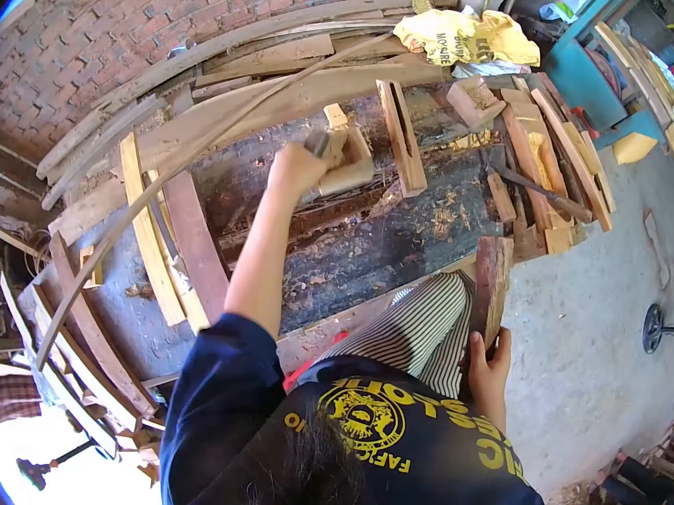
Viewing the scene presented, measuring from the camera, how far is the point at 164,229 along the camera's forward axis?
50.8 centimetres

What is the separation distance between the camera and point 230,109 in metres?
0.808

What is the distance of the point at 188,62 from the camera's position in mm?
875

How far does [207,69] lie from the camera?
100.8 cm

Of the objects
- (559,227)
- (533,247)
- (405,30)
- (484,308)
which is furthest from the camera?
(405,30)

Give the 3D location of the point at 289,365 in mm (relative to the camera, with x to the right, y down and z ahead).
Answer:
(-206, 463, 1115)

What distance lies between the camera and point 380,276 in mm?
505

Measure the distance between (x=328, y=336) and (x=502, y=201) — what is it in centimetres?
87.2

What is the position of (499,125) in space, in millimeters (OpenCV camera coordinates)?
(380, -307, 557)

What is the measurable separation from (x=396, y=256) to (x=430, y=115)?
1.035ft

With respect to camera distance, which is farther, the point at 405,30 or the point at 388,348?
the point at 405,30

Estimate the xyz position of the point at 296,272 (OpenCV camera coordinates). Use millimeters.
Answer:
(-72, 36, 510)

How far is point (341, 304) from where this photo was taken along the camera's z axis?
500mm

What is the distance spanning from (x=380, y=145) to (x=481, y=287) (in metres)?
0.334

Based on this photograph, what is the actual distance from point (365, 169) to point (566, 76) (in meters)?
1.676

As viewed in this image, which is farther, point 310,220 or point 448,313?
point 310,220

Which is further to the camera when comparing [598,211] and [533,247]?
[533,247]

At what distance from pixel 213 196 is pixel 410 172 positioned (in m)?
0.379

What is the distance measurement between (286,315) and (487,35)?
56.91 inches

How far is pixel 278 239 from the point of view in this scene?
381 millimetres

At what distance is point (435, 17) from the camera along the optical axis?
80.8cm

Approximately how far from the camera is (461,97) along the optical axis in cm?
49.7

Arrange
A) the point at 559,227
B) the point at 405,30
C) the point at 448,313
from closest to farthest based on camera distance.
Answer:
the point at 559,227 < the point at 448,313 < the point at 405,30
